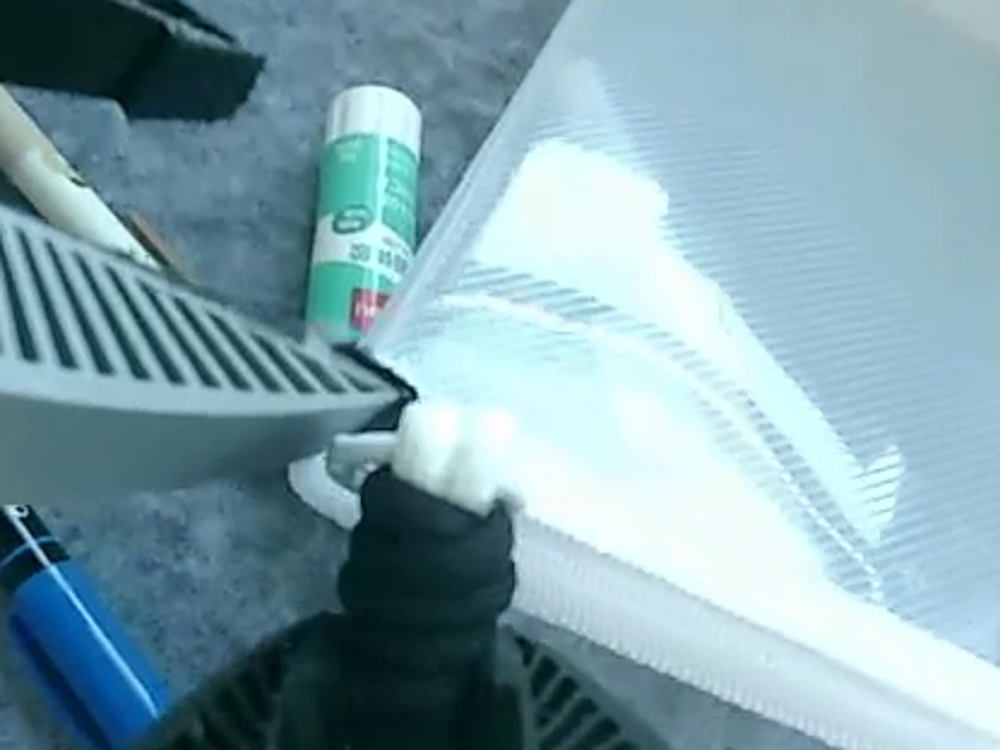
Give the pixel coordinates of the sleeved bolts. The camera can't see the sleeved bolts from here.
Give a pixel on the blue marker, and its distance along the optical axis in m. 66,640, 0.169 m
